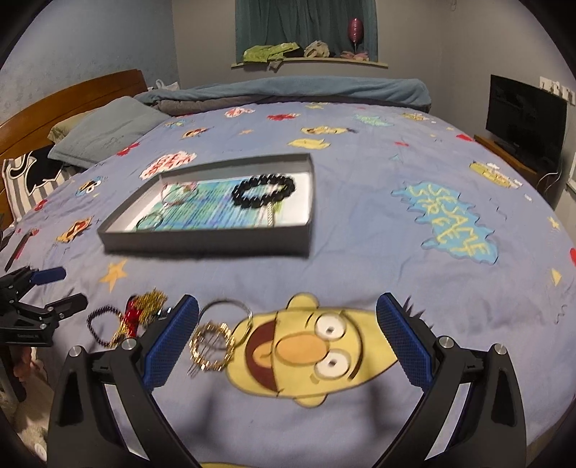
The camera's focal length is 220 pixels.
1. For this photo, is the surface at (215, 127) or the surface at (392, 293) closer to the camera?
surface at (392, 293)
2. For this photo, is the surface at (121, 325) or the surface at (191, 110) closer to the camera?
surface at (121, 325)
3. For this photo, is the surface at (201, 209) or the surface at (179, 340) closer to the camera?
surface at (179, 340)
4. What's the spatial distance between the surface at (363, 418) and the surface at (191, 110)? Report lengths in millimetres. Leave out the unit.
1439
